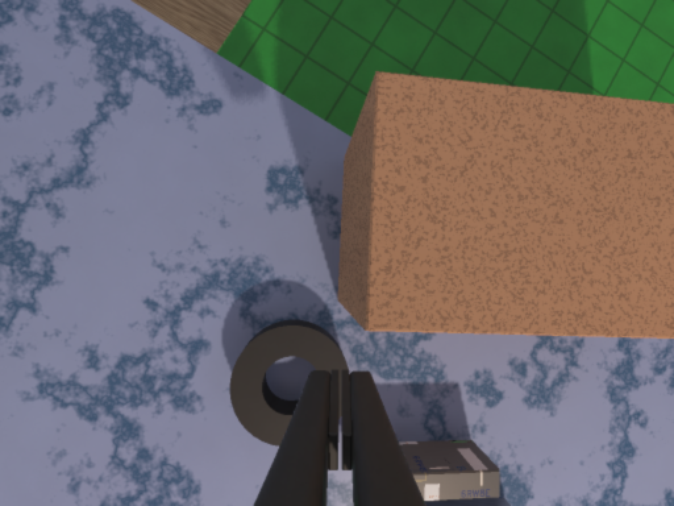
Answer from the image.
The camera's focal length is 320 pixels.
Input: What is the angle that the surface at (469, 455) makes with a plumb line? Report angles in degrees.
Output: 0 degrees
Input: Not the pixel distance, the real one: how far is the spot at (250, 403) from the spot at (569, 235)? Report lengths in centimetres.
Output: 17 cm
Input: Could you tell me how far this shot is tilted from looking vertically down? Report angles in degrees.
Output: 6 degrees
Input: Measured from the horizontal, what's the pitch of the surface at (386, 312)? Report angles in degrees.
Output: 0 degrees
